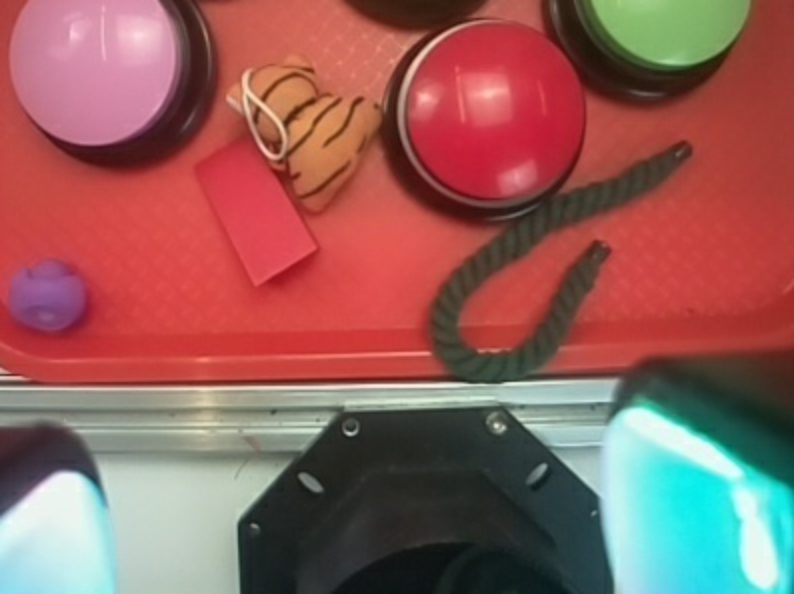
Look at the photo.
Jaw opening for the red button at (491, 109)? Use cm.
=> 7.4 cm
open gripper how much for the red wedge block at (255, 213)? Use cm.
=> 3.0 cm
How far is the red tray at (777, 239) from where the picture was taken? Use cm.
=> 29.4 cm
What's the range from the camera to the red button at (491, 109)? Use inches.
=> 10.1 in
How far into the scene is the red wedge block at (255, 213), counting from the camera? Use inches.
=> 10.7 in
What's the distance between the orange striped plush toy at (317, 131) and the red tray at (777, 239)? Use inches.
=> 8.5 in
